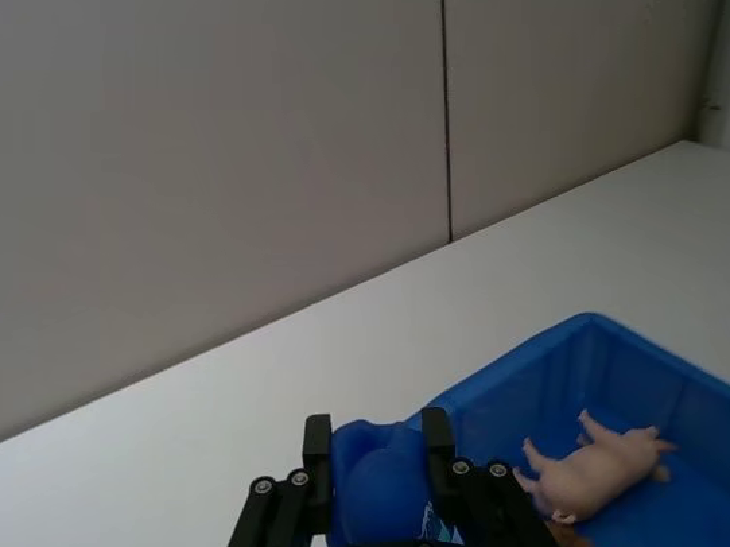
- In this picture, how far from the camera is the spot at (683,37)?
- 65.0 centimetres
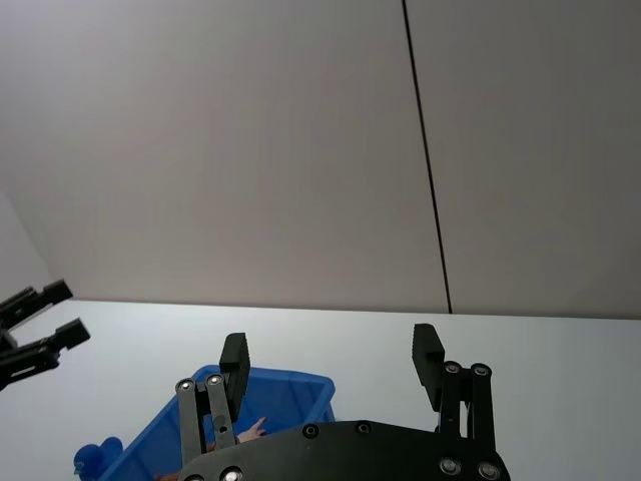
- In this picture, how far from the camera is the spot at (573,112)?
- 40.1 centimetres
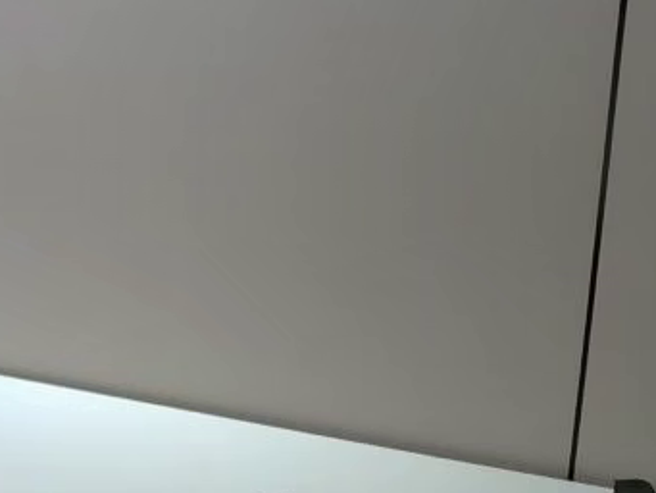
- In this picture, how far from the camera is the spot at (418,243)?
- 53.8 centimetres
